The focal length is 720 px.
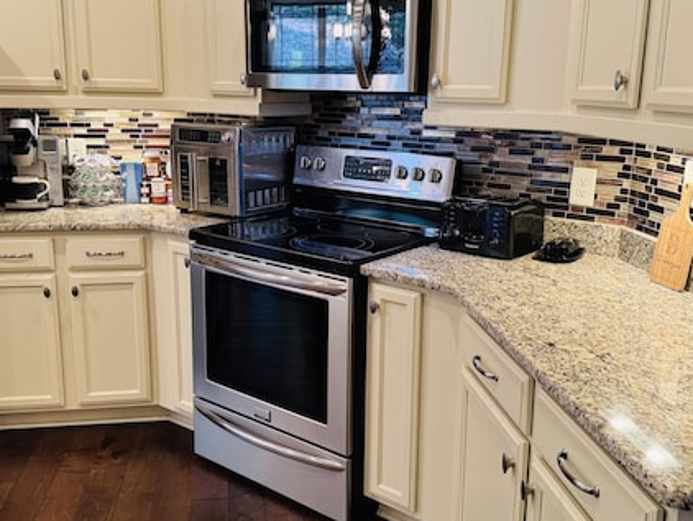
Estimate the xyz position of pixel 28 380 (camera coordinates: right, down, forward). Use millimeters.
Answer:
(-1303, 491, 2954)

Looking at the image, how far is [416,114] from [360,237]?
1.73ft

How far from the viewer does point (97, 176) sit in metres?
3.17

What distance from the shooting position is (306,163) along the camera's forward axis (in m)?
2.93

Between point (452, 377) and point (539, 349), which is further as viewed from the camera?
point (452, 377)

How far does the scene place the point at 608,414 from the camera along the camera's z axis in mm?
1222

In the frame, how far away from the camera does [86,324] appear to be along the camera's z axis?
2931mm

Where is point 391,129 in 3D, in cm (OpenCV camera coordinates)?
(17, -50, 276)

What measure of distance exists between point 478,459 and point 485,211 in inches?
30.3

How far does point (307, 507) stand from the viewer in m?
2.49

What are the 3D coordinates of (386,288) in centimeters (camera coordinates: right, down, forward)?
(12, 8, 216)

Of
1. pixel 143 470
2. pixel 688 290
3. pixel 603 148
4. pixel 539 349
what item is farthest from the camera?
pixel 143 470

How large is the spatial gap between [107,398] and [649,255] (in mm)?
2172

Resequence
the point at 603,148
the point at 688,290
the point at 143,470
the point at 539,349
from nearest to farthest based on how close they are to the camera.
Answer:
1. the point at 539,349
2. the point at 688,290
3. the point at 603,148
4. the point at 143,470

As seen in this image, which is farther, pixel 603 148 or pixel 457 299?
pixel 603 148

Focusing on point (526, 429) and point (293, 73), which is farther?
point (293, 73)

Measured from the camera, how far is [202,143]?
2.80 m

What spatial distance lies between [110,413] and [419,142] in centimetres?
174

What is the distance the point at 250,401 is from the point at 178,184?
0.94 meters

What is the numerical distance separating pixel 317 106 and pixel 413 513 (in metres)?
1.63

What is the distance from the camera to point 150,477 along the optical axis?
2.70 m

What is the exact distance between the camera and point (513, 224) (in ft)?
7.29

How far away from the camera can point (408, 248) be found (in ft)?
7.76
